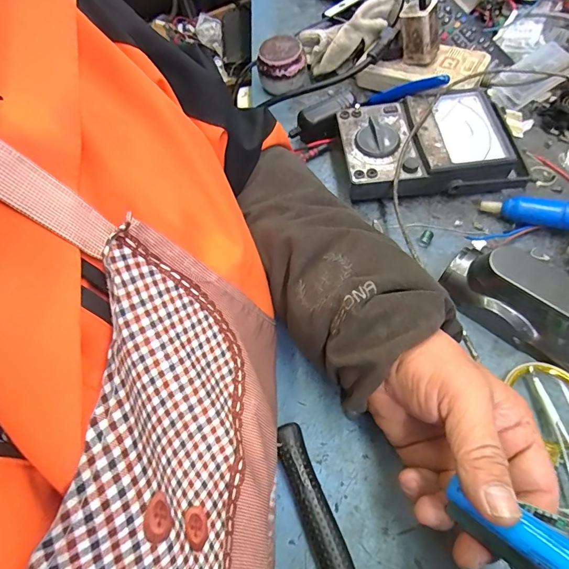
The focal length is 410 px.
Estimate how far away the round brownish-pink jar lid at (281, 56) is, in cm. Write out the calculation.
Edges: (256, 60), (306, 60)
True span: about 6.3 cm
Span in pixels = 306 - 256 = 50 px
Distance = focal length * true span / span in pixels = 410 * 6.3 / 50 = 51.7 cm
